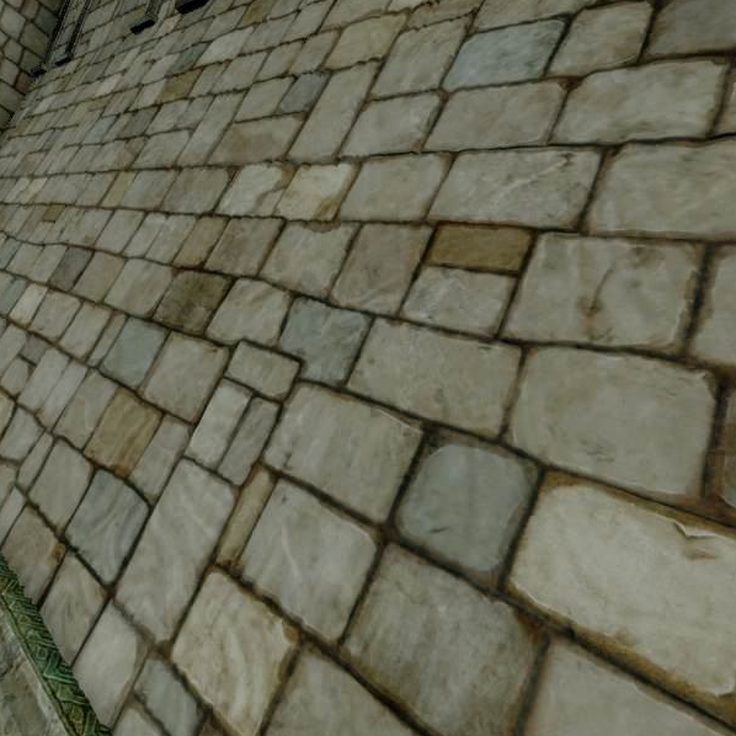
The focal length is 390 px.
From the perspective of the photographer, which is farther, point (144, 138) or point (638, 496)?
point (144, 138)

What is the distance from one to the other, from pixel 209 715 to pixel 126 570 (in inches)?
25.9

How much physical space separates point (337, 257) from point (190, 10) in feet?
13.7

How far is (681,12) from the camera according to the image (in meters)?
1.39

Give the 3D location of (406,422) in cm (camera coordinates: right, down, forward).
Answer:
(12, 18, 127)

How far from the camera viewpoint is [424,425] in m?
1.24

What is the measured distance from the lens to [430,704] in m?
0.96

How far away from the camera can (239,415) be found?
5.26ft

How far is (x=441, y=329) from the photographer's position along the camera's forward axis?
4.38 feet

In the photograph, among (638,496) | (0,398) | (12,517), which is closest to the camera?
(638,496)

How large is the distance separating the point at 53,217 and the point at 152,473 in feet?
10.1

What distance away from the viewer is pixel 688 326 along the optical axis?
1.04 meters

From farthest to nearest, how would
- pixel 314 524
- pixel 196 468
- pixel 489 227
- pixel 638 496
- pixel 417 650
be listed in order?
pixel 196 468 > pixel 489 227 > pixel 314 524 > pixel 417 650 > pixel 638 496

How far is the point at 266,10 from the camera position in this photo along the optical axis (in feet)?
10.1

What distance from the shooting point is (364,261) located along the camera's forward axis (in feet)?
5.27

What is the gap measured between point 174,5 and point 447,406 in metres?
5.48

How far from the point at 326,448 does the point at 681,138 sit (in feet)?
4.86

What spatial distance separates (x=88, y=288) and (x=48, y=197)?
1904mm

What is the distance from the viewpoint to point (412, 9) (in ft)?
7.13

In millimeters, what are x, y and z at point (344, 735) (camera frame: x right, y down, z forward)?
(-63, 950, 1016)

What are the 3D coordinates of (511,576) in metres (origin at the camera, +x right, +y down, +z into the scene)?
(0.36, 0.52, 0.99)

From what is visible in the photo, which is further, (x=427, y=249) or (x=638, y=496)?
(x=427, y=249)

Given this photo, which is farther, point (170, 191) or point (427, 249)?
point (170, 191)
